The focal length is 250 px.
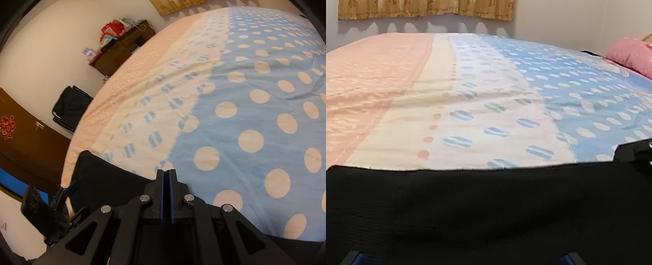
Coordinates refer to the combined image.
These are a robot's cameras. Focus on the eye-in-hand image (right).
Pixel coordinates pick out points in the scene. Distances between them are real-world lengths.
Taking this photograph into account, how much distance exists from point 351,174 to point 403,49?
72.9 cm

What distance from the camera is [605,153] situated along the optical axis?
299 millimetres

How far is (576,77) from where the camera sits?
0.691m

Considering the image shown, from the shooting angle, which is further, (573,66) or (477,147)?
(573,66)

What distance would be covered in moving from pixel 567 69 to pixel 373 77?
0.581 metres

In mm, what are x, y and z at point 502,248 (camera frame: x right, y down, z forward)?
(8, 62, 125)

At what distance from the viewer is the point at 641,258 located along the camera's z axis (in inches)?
5.16

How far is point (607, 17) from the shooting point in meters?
2.189

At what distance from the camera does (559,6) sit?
7.095 ft

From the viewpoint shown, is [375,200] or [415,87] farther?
[415,87]

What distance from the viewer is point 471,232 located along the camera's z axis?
128 mm

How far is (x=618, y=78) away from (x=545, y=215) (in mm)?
916

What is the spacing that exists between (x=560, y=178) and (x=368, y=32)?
240.0 centimetres

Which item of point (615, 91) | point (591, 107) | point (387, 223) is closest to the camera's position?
point (387, 223)

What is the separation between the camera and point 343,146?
215 millimetres

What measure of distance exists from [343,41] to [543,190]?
249.6 cm

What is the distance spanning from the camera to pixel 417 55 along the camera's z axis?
0.678 meters

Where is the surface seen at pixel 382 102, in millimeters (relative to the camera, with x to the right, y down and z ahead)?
(-145, -46, 325)

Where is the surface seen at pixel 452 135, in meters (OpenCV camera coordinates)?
(-0.040, 0.003, 0.274)

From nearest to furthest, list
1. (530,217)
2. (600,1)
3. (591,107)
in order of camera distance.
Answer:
(530,217)
(591,107)
(600,1)

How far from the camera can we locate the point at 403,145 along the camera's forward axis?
23.8 cm

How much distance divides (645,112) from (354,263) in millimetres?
638

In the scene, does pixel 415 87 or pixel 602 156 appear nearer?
pixel 602 156
